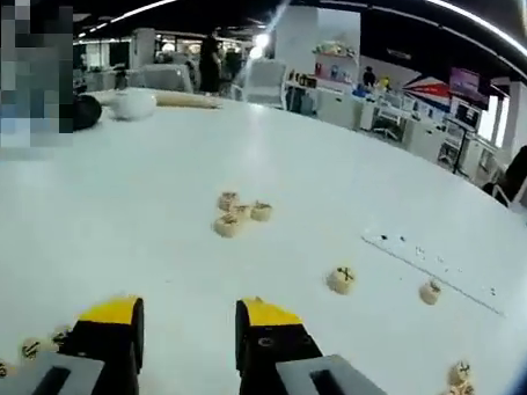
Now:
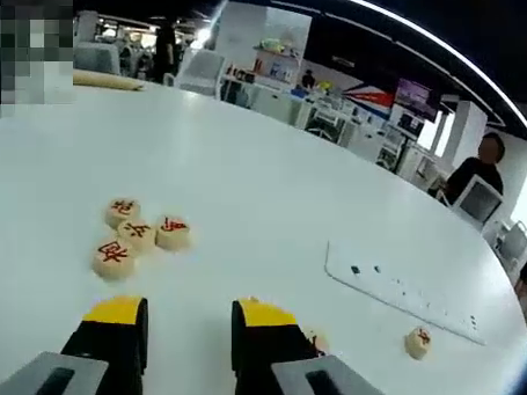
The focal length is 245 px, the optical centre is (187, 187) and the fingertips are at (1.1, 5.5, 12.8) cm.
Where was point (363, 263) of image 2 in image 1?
[392, 234]
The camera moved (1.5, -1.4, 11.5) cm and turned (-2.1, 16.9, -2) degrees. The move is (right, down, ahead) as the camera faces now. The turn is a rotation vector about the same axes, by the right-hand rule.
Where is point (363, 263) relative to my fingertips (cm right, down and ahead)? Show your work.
In image 1: (392, 234)
Lens distortion: too large to triangulate
Depth by eye: about 18.5 cm
Right of the camera: about 17.0 cm
Down from the camera: about 7.4 cm
Offset = (right, down, depth) - fingertips = (17.0, 7.4, 18.5) - (1.1, 5.5, 12.8) = (15.9, 1.9, 5.7) cm
Would the fingertips close on that exact spot? no
